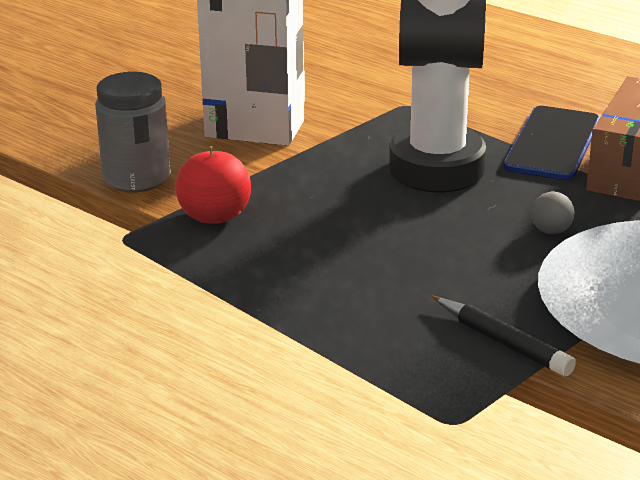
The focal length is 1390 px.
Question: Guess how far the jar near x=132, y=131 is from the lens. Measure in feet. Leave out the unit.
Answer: 4.5

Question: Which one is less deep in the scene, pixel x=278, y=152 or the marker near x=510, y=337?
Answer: marker near x=510, y=337

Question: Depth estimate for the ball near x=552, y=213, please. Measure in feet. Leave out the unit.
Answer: 4.3

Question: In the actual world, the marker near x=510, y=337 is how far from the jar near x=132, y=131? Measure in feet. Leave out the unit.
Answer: 1.5

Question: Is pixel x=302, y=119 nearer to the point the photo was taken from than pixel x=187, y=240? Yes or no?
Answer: no

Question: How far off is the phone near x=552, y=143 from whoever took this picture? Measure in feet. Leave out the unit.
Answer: 4.8

